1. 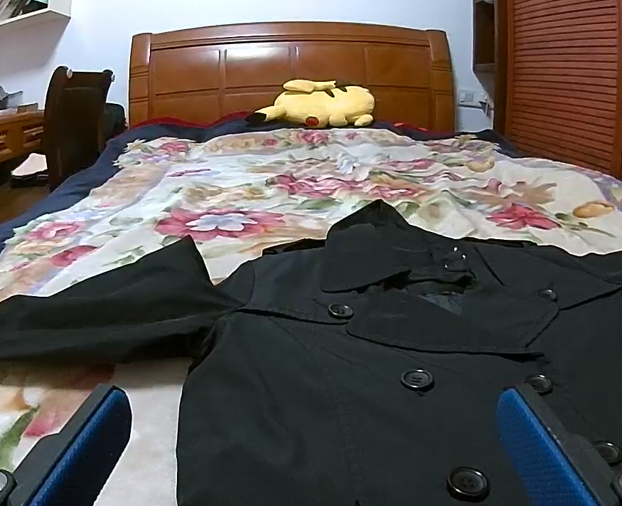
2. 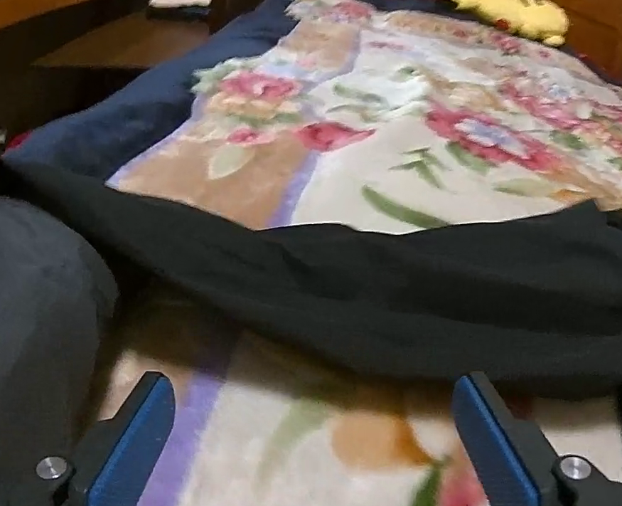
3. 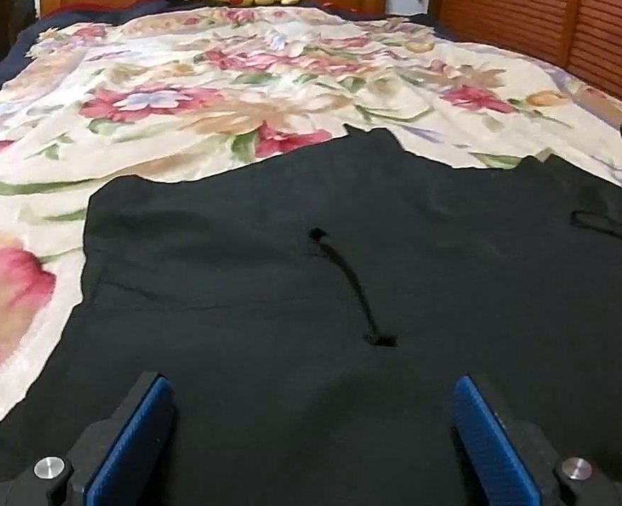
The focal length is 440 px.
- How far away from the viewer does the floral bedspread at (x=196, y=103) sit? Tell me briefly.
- I'd say 0.551 m.
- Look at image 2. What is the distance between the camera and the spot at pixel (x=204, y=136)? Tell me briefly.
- Looks like 0.390 m.
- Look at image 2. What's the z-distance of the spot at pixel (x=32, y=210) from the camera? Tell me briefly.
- Somewhere near 0.158 m.
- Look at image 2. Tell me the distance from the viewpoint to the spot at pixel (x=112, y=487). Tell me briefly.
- It's roughly 0.068 m from the lens.
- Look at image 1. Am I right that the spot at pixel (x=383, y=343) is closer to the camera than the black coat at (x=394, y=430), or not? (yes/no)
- No
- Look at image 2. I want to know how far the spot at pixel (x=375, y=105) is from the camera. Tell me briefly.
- I'd say 0.519 m.
